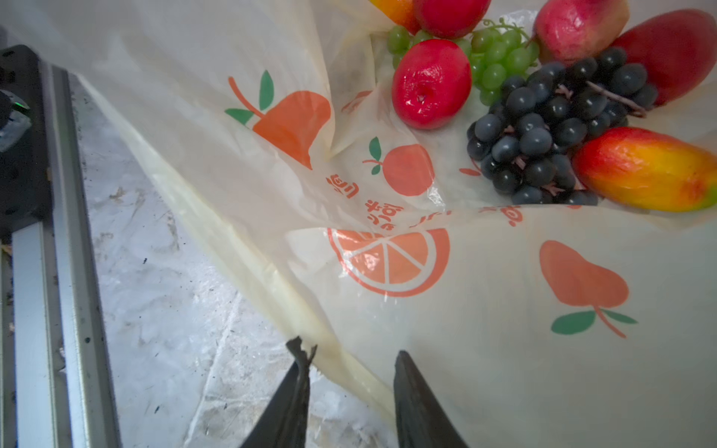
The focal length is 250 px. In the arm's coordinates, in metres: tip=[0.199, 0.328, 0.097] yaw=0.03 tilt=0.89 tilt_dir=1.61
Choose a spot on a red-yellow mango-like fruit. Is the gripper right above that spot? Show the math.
Red-yellow mango-like fruit: pixel (648, 170)
Where the gripper would land: (355, 357)
Gap right in the picture ≈ 0.199 m
Gap up in the picture ≈ 0.110 m
Picture right, in the arm's axes = (cos(yaw), sin(yaw)) = (cos(0.03), sin(0.03)) = (1.000, 0.030)
Picture up, in the arm's axes = (-sin(yaw), cos(yaw)) = (-0.030, 1.000)
Move = gap right × picture right + gap up × picture up = 0.199 × (1.000, 0.030) + 0.110 × (-0.030, 1.000) = (0.196, 0.116) m
New position = tip + move = (0.199, 0.328) + (0.196, 0.116) = (0.395, 0.444) m
Distance to move = √(0.196² + 0.116²) = 0.228 m
Lined up (within 0.02 m)? 0.228 ≥ 0.02, so no
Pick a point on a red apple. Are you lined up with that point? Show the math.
Red apple: pixel (430, 83)
Where the gripper would land: (355, 357)
Gap right in the picture ≈ 0.053 m
Gap up in the picture ≈ 0.168 m
Picture right, in the arm's axes = (cos(yaw), sin(yaw)) = (cos(0.03), sin(0.03)) = (1.000, 0.030)
Picture up, in the arm's axes = (-sin(yaw), cos(yaw)) = (-0.030, 1.000)
Move = gap right × picture right + gap up × picture up = 0.053 × (1.000, 0.030) + 0.168 × (-0.030, 1.000) = (0.048, 0.170) m
New position = tip + move = (0.199, 0.328) + (0.048, 0.170) = (0.247, 0.498) m
Distance to move = √(0.048² + 0.170²) = 0.177 m
Lined up (within 0.02 m)? 0.177 ≥ 0.02, so no
